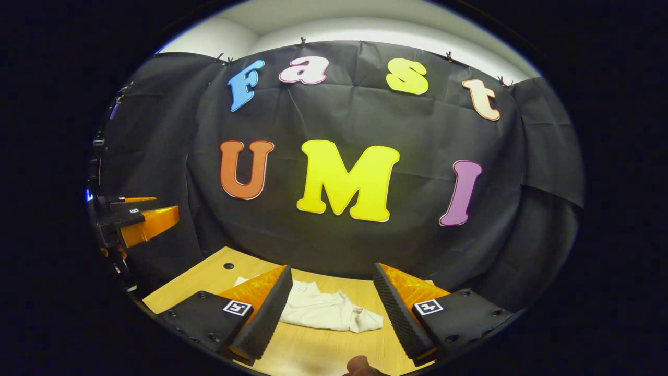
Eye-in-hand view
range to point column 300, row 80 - 60.8 cm
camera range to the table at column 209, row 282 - 47.5 cm
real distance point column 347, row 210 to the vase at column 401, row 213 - Can't see any vase
